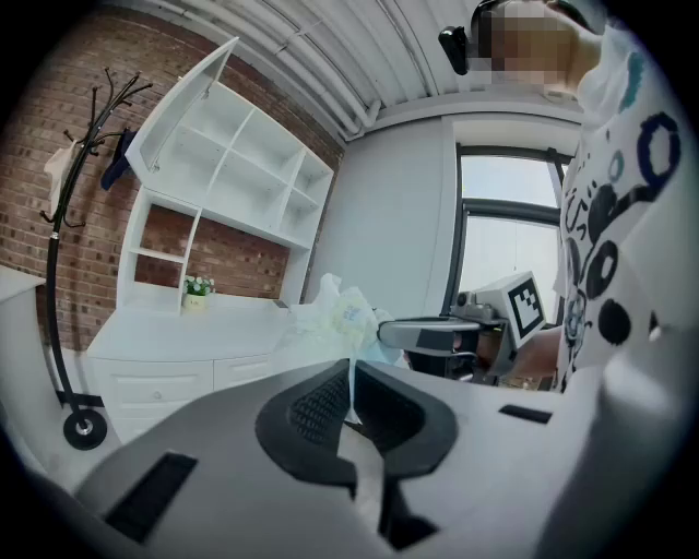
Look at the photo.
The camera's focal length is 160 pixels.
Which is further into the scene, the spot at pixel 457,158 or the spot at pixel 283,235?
spot at pixel 457,158
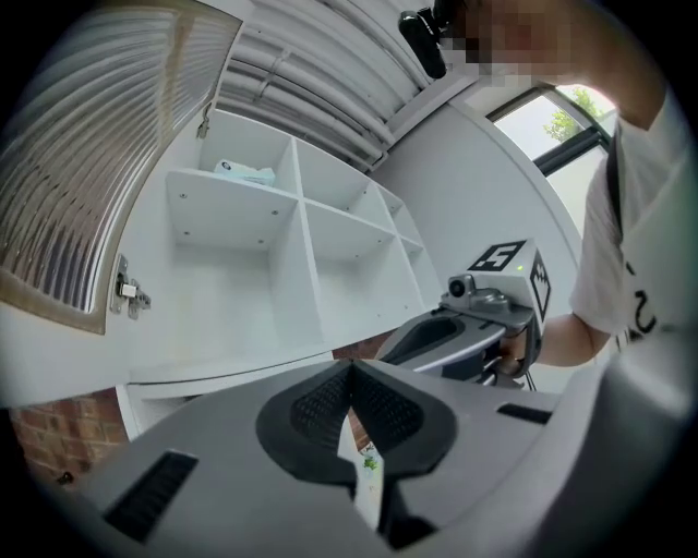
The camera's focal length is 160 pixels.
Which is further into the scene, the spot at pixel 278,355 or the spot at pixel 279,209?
spot at pixel 279,209
